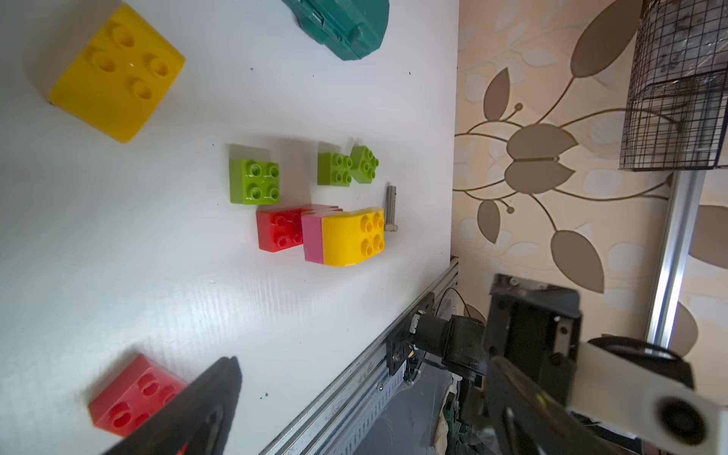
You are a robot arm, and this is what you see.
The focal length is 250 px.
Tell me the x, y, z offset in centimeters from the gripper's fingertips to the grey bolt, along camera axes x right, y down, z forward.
(4.1, -7.6, 28.1)
